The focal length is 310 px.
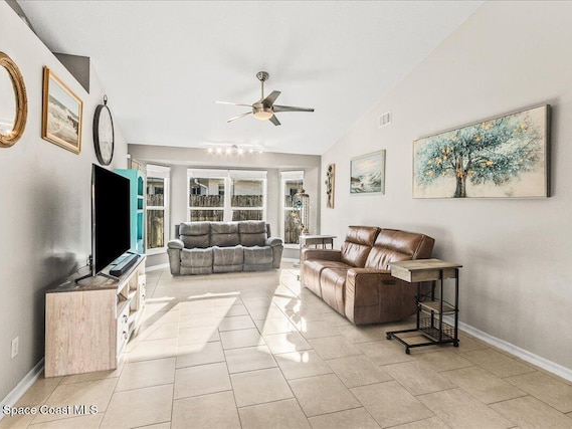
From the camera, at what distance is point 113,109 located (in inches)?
173

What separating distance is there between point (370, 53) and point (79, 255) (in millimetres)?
3831

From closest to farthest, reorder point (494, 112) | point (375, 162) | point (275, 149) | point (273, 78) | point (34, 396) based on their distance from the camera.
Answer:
point (34, 396) < point (494, 112) < point (273, 78) < point (375, 162) < point (275, 149)

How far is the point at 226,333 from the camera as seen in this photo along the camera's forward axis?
3106mm

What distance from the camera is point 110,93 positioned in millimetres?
4001

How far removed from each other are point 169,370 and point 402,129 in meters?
3.85

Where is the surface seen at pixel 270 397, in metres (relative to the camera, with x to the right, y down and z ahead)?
(-0.10, 1.22, 2.07)

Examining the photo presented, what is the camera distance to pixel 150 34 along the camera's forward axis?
302 centimetres

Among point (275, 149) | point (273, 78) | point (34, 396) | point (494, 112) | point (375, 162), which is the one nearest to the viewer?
point (34, 396)

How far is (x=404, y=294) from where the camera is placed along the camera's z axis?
11.1 ft

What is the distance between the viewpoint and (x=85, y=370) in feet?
7.61

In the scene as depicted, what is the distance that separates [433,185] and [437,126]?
69 centimetres

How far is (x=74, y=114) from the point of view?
288cm

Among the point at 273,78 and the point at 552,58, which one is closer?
the point at 552,58

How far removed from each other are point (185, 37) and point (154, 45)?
347 mm

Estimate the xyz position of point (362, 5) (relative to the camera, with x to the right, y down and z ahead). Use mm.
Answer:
(709, -1943, 2889)

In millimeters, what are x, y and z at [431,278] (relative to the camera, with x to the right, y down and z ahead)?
(1327, 586, 2835)

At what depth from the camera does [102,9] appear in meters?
2.65

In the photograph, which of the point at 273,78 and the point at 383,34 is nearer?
the point at 383,34

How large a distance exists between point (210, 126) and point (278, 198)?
8.95ft

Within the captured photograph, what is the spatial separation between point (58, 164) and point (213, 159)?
12.3 feet

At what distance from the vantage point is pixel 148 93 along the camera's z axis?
4094 mm

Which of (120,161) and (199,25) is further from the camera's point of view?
(120,161)
